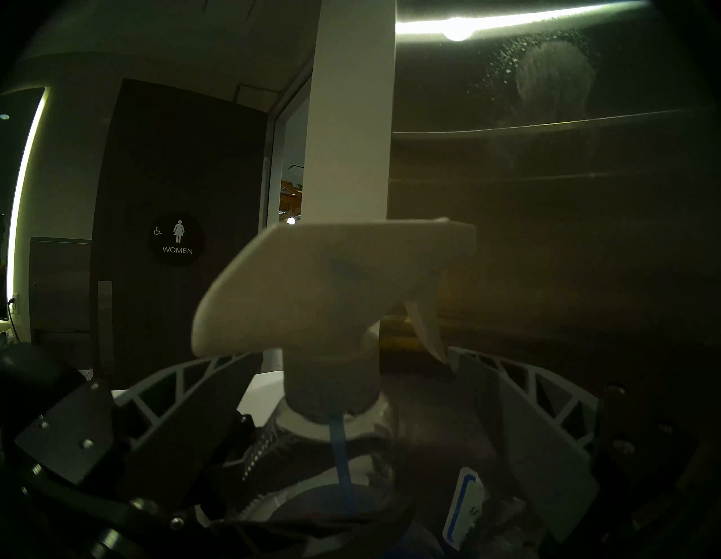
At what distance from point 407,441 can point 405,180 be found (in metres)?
0.173

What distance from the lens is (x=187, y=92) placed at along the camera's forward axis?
139.9 cm

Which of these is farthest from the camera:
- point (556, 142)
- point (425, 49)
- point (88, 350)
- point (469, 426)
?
point (88, 350)

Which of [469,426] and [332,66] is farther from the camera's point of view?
[332,66]

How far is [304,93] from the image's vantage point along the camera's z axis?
1468 mm

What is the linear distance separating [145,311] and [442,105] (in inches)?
67.71

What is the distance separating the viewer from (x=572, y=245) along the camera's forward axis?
10.0 cm

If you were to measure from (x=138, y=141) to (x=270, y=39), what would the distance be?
3.036 feet

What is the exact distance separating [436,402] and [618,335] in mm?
99

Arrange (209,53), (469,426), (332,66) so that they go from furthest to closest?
1. (209,53)
2. (332,66)
3. (469,426)

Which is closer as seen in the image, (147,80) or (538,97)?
(538,97)

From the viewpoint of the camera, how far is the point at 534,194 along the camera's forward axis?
0.371 ft

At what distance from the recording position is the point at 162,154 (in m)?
1.362

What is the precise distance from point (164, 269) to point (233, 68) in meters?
1.248

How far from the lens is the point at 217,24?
120.2cm

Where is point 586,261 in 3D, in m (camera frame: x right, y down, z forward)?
(0.090, -0.006, 0.095)

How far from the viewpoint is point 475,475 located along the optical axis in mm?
128

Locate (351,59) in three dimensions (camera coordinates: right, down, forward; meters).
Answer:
(-0.007, -0.312, 0.357)

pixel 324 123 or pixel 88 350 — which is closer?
pixel 324 123

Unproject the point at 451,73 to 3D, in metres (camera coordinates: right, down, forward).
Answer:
(0.058, -0.124, 0.150)

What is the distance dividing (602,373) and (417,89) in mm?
192

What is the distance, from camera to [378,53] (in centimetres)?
30.4

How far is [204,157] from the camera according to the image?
150.0cm
